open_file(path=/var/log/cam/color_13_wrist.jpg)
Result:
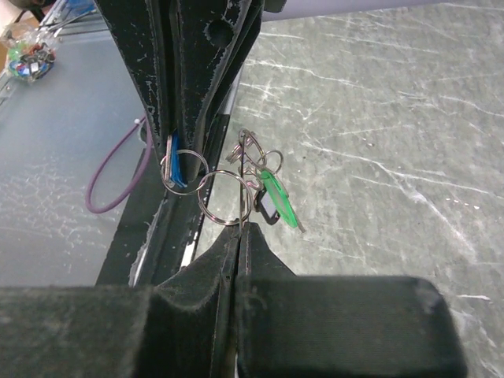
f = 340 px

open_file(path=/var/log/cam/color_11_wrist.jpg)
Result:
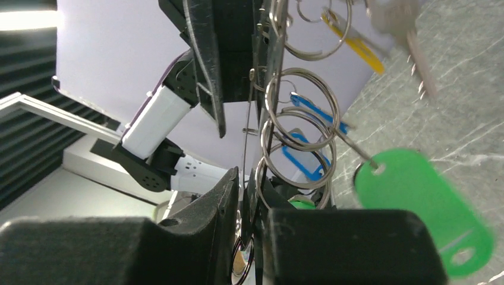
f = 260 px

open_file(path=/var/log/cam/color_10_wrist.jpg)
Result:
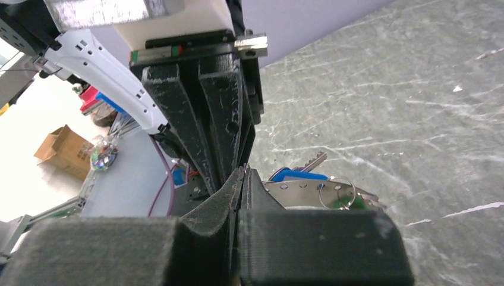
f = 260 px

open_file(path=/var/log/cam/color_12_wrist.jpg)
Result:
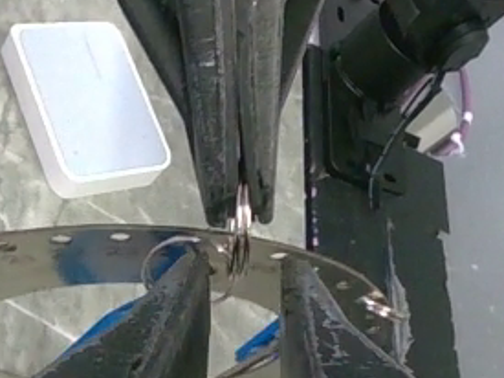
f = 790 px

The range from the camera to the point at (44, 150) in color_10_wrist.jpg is 2320 millimetres.
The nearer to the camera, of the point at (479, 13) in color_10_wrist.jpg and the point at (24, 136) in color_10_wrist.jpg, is the point at (479, 13) in color_10_wrist.jpg.
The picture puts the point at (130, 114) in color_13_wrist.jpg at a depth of 590 millimetres.
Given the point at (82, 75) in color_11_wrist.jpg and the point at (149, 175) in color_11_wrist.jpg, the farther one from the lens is the point at (82, 75) in color_11_wrist.jpg.
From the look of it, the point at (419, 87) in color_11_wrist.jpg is 451 millimetres from the camera.
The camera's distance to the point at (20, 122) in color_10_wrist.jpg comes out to 2336 millimetres.
